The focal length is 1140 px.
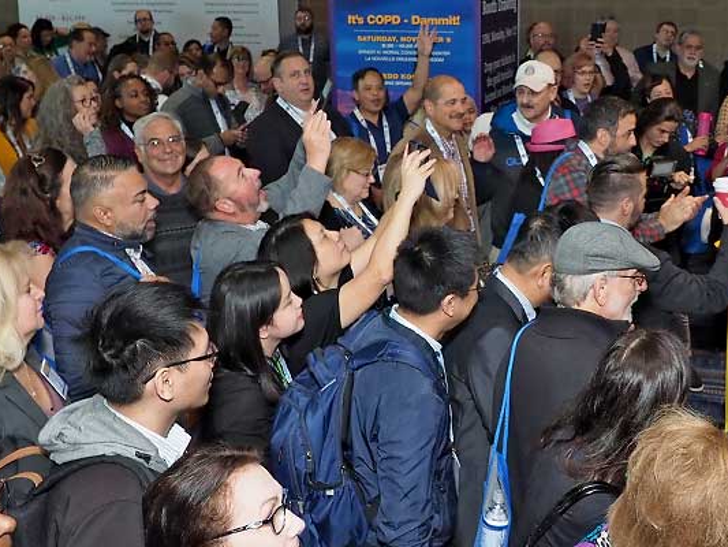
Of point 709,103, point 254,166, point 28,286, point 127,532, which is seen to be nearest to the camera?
point 127,532

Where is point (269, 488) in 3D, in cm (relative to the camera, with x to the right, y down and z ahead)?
(-17, 39, 208)

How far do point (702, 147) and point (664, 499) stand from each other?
17.6 ft

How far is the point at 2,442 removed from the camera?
280cm

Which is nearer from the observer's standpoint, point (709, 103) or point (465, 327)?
point (465, 327)

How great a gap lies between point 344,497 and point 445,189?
2100 millimetres

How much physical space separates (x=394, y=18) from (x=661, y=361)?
19.0 ft

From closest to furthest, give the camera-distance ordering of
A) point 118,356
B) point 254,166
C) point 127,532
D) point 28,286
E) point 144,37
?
point 127,532 → point 118,356 → point 28,286 → point 254,166 → point 144,37

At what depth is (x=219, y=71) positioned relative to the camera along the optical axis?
9.84m

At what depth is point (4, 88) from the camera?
6.80m

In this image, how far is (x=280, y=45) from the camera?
1188cm

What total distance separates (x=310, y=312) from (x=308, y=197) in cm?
105

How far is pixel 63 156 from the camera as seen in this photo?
473 centimetres

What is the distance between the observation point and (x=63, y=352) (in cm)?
353

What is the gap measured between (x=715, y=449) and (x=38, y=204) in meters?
3.13

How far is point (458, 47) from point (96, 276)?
4.58 metres

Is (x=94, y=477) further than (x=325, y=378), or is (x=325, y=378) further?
(x=325, y=378)

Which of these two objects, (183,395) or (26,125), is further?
(26,125)

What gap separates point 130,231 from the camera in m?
3.89

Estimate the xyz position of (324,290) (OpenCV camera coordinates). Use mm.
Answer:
(-127, 55, 3700)

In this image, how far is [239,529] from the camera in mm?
2016

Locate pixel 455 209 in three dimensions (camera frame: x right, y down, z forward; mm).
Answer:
(405, -281, 5027)

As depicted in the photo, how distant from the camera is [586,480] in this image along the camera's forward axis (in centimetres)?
231
